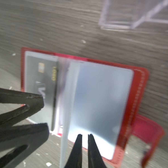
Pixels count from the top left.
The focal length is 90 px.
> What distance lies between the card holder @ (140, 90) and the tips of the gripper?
~69 millimeters.
